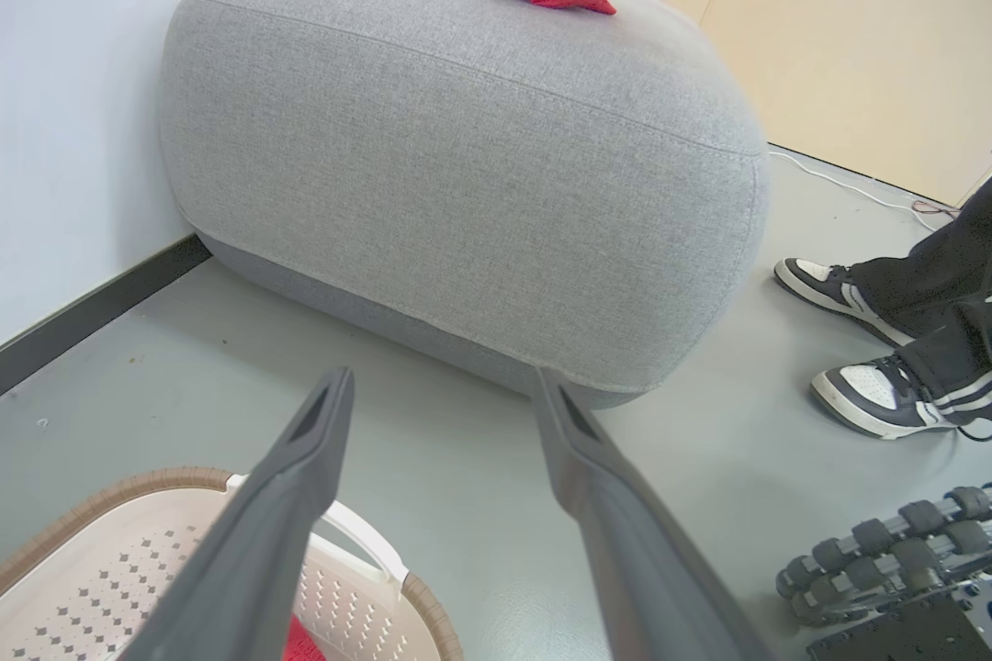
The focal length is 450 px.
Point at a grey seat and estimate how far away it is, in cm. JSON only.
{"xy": [466, 166], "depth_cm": 33.1}
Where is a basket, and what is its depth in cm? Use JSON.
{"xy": [58, 607], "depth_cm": 22.1}
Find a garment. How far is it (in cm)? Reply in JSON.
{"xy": [918, 287], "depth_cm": 67.7}
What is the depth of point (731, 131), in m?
0.308
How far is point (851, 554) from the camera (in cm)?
30.8
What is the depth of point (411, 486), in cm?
42.7
